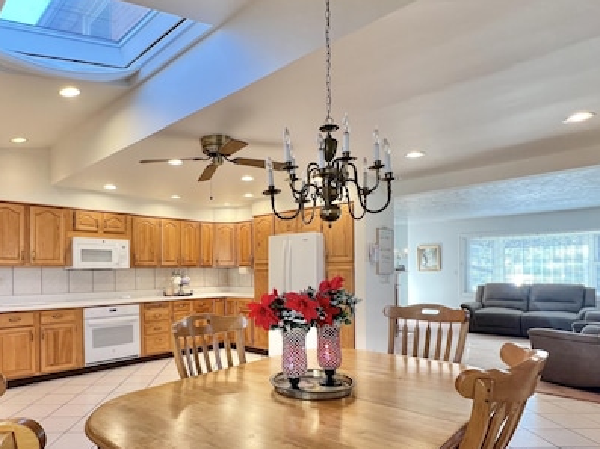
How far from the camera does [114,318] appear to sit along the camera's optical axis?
4905mm

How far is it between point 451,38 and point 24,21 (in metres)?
2.63

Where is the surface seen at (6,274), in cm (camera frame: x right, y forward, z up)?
(-343, 453, -58)

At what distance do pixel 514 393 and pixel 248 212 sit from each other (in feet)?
19.5

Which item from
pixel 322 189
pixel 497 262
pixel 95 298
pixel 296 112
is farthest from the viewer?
pixel 497 262

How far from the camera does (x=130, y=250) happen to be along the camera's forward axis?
558 centimetres

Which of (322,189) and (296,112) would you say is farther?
(296,112)

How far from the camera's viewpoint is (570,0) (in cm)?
195

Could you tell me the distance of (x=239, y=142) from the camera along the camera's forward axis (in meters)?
3.04

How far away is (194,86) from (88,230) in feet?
10.5

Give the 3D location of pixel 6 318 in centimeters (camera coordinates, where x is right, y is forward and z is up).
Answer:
(-304, 397, -97)

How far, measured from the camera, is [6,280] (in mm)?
4518

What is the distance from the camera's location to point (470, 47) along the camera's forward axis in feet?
7.39

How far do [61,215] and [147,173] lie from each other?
4.71ft

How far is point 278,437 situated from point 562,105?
2.91 m

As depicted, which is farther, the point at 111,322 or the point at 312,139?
the point at 111,322

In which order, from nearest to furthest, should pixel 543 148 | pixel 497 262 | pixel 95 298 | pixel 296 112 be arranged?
pixel 296 112 → pixel 543 148 → pixel 95 298 → pixel 497 262

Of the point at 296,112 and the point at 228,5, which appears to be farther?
the point at 296,112

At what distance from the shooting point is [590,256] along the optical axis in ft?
28.5

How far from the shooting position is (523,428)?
3.31 meters

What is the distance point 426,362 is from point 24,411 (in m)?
3.30

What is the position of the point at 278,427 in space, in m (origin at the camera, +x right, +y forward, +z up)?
(-0.07, 1.32, -0.67)

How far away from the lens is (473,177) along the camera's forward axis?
15.8 ft
